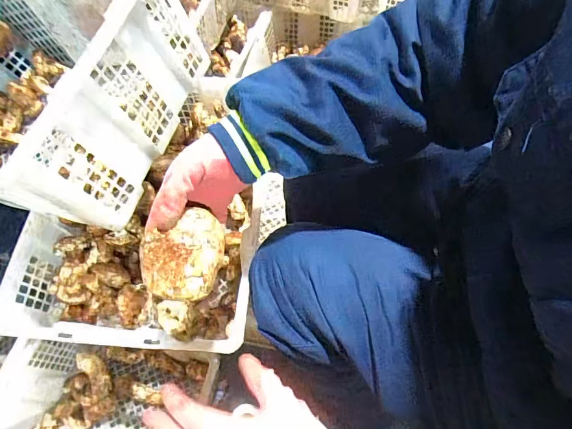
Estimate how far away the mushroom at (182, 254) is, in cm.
36.9
